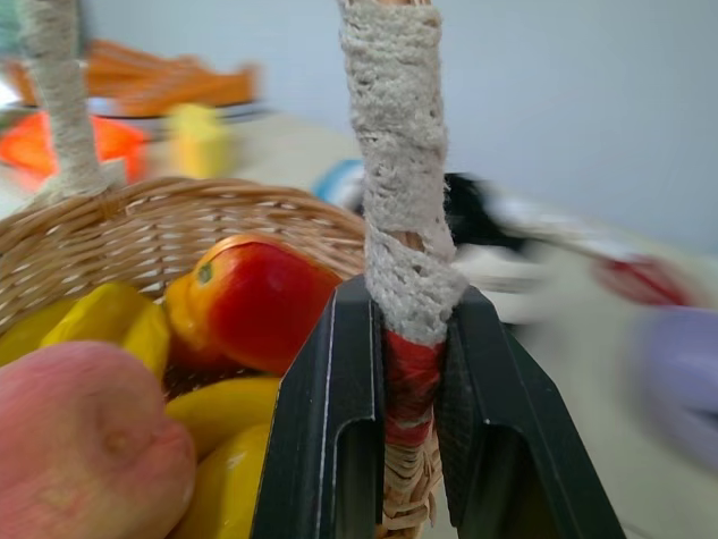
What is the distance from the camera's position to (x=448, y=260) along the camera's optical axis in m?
0.07

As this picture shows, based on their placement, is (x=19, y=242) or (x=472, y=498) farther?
(x=19, y=242)

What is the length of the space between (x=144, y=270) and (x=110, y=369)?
11.9 centimetres

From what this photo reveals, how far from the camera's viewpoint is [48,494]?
0.356 feet

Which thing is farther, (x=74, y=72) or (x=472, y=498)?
(x=74, y=72)

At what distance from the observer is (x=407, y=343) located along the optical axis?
71 millimetres

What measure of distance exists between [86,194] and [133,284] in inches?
2.01

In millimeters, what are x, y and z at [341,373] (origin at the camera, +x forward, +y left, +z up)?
(62, 2, -14)

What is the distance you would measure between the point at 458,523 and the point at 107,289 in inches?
7.36

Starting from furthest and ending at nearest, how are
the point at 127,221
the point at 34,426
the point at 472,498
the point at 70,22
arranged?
the point at 127,221 → the point at 70,22 → the point at 34,426 → the point at 472,498

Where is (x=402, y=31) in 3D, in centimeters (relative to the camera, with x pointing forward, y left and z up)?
(6.4, -0.6, 3.4)

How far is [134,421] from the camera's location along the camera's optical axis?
0.429 feet

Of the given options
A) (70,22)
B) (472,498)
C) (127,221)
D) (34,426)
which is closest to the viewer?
(472,498)

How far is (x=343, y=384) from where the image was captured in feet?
0.20

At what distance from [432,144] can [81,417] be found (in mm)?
117

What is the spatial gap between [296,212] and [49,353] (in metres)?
0.13

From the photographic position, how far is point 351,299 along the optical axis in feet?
0.24

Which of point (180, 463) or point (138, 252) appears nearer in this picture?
point (180, 463)

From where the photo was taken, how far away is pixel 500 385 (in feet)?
0.20

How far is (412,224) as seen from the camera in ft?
0.23

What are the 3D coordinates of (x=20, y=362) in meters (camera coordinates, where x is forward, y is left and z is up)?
(0.122, 0.094, -0.026)

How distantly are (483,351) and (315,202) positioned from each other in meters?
0.18

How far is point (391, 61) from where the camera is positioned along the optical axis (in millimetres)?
65
